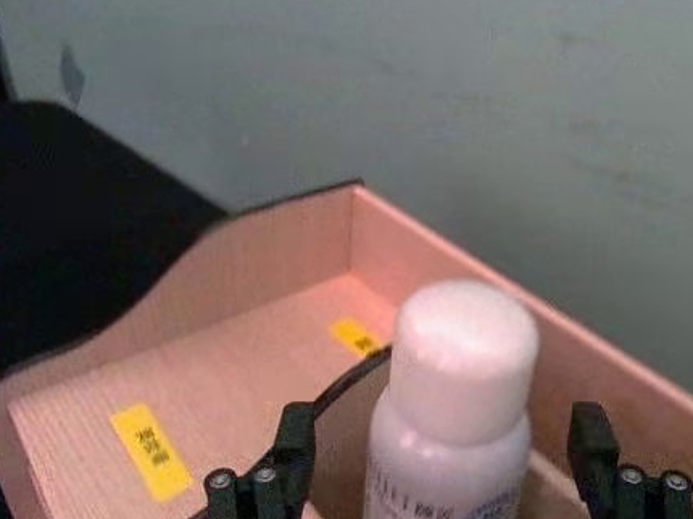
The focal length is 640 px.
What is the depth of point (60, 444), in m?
0.241
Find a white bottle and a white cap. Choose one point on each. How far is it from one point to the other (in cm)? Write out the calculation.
White bottle: at (452, 437), depth ≈ 15.2 cm
White cap: at (466, 345), depth ≈ 14.5 cm
Gap across the image ≈ 2.4 cm
Depth gap = 15.2 - 14.5 = 0.7 cm
Straight-line distance = √(gap across the image² + depth gap²) = √(2.4² + 0.7²) = 2.5 cm
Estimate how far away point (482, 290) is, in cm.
16.3
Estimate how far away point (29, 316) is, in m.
0.430
